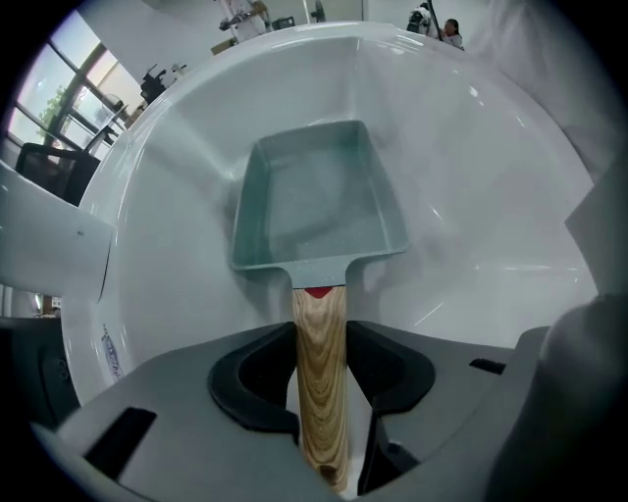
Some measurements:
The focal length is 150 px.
For point (315, 161) versus the wooden handle @ (321, 383), closer to the camera is the wooden handle @ (321, 383).
The camera is separated from point (322, 202) by 17.7 cm.
Point (410, 172) is at a depth of 17.3 cm.
In this image, the depth of point (319, 181) is roughly 18.4 cm.
Point (266, 245) is at a depth of 17.4 cm.
